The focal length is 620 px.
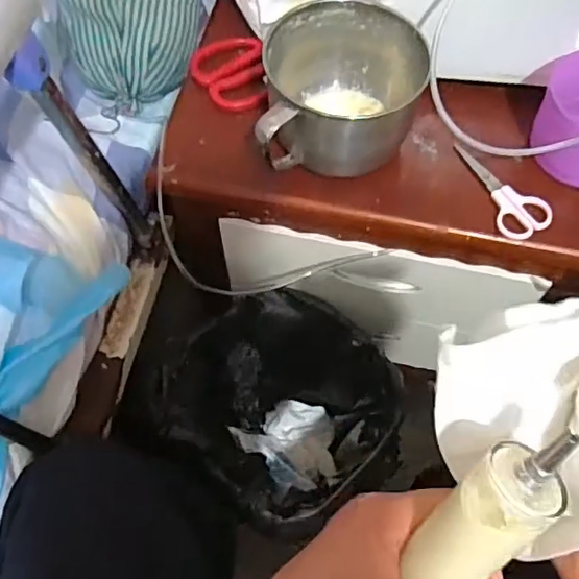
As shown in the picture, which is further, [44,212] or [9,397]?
[44,212]

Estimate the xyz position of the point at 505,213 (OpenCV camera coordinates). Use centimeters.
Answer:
(19.7, -6.9, 56.1)

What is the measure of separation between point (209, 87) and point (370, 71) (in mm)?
162

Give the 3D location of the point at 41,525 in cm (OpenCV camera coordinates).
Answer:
(-19.6, 18.8, 49.8)

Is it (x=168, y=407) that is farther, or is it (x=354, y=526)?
(x=168, y=407)

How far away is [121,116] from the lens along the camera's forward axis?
0.704m

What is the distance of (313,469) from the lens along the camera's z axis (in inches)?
34.04

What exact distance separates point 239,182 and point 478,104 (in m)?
0.257

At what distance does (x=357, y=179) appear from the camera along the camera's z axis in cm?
59.3

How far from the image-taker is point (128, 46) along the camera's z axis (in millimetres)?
650

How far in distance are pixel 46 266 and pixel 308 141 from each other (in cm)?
26.8

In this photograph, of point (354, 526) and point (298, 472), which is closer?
point (354, 526)

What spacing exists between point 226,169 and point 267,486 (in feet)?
1.108

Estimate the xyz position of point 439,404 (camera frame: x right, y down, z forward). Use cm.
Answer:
(7.1, 5.4, 28.9)

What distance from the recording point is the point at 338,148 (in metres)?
0.562

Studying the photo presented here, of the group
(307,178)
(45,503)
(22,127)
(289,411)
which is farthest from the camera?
(289,411)

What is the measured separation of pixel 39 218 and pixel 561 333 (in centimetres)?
50.7

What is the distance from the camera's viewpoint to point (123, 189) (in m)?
0.634

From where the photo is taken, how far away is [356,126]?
1.789 ft

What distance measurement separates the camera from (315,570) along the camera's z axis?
0.301 metres

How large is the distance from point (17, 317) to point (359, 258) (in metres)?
0.339

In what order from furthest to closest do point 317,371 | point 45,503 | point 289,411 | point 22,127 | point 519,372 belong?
point 289,411 → point 317,371 → point 22,127 → point 45,503 → point 519,372

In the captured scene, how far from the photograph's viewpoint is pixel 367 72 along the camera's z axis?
615 mm
